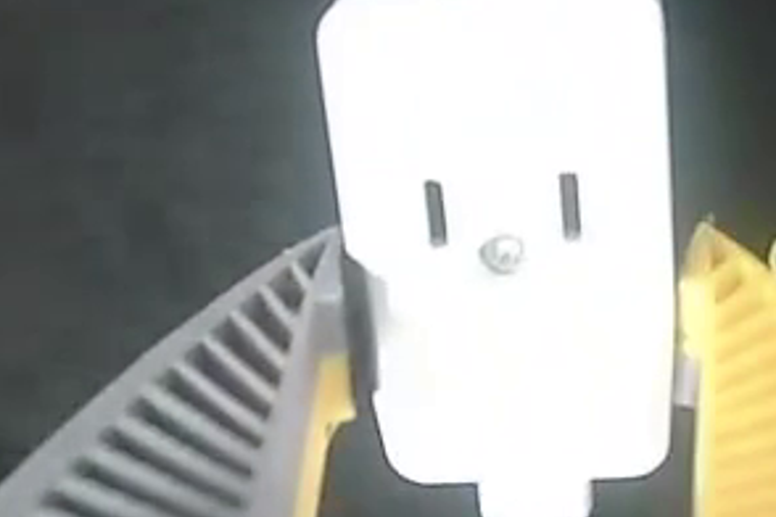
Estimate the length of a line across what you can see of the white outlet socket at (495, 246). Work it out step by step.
True size: about 3.2 cm
Edges: (348, 256), (672, 236)
Size in the image = sqrt((672 - 348)^2 + (256 - 236)^2) = 325 px
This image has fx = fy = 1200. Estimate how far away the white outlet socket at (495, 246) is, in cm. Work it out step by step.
Depth = focal length * true size / size in the image = 1200 * 3.2 / 325 = 11.8 cm
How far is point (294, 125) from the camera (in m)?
0.125
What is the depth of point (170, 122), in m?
0.126
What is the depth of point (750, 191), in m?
0.126
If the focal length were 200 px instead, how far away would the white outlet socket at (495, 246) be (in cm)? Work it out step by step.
Depth = focal length * true size / size in the image = 200 * 3.2 / 325 = 2.0 cm
